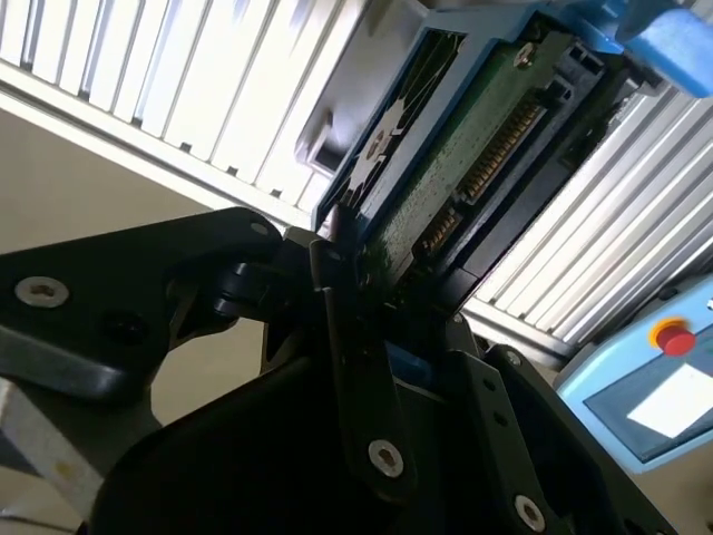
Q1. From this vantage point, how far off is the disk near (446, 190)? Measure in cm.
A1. About 11.1 centimetres.

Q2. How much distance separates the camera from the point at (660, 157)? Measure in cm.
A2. About 36.5 centimetres.

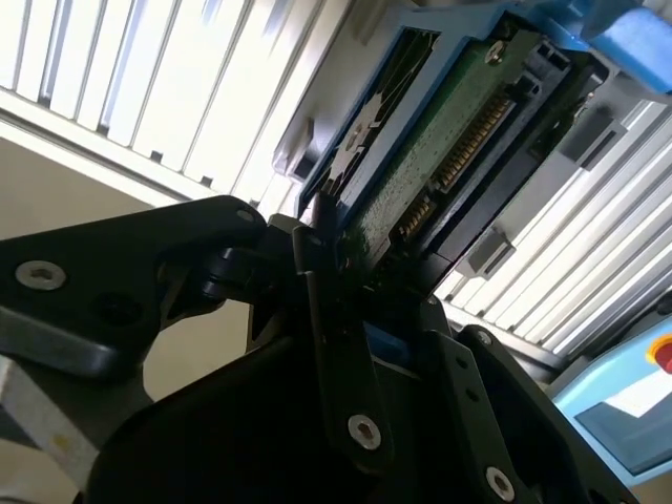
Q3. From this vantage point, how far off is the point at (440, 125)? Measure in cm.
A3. About 11.2 centimetres.

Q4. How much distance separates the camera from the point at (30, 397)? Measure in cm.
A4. About 6.1 centimetres.

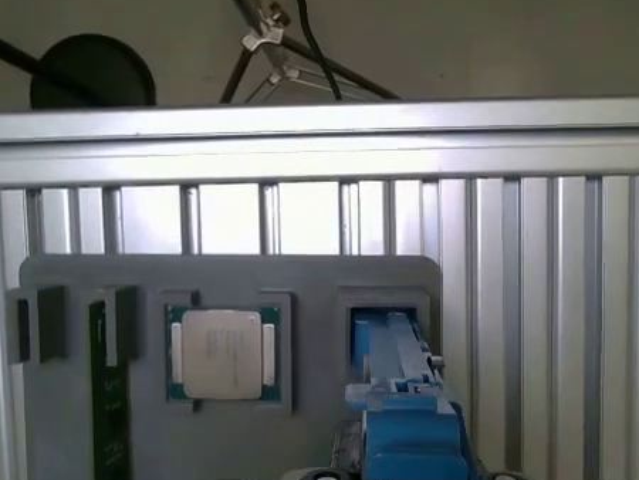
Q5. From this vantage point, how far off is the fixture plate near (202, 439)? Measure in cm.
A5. About 27.1 centimetres.

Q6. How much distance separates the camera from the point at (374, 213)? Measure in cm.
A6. About 27.7 centimetres.

